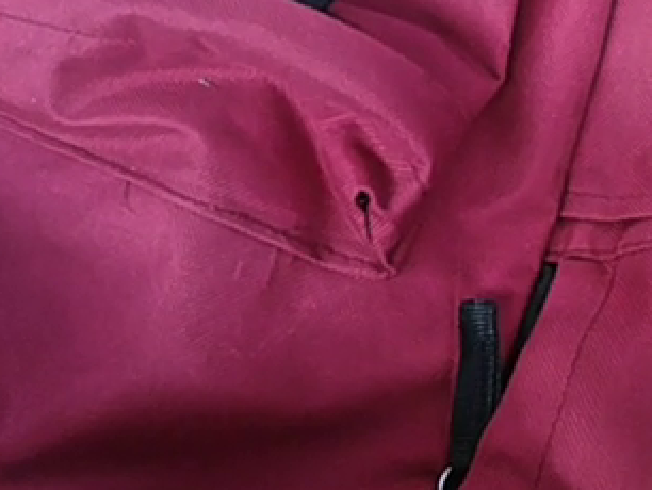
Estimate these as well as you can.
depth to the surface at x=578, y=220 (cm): 17.7
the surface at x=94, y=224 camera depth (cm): 19.2
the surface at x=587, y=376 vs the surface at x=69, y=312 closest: surface at x=587, y=376
